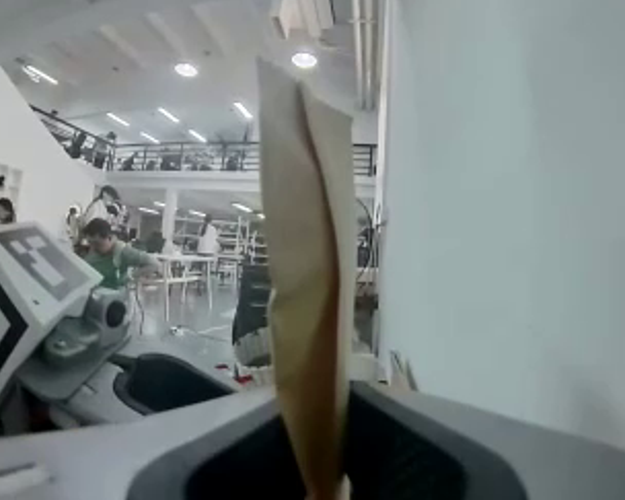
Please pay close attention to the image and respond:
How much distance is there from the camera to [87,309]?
167mm

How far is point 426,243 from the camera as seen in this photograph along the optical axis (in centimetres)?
61.0

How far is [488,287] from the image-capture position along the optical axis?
26.4 centimetres

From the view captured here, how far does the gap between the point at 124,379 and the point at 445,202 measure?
0.476 metres

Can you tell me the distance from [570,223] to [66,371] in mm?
277

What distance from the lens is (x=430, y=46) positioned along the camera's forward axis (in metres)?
0.585

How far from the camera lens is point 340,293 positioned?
84 millimetres

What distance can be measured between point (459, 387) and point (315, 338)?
1.015ft

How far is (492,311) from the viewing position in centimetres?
24.7

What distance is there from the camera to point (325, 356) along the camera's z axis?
0.085 meters

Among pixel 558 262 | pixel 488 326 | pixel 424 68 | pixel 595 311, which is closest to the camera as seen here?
pixel 595 311

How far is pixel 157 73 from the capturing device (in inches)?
203.74

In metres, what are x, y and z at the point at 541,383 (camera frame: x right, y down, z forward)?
(0.130, 0.080, 0.145)

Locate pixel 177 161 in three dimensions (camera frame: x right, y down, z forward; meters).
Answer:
(-2.829, -1.814, 6.066)

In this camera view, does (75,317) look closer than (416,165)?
Yes

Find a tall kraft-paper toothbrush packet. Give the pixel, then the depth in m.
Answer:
(305, 311), 0.083 m

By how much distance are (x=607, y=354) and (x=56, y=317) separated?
0.832ft

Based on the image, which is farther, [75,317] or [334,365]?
[75,317]
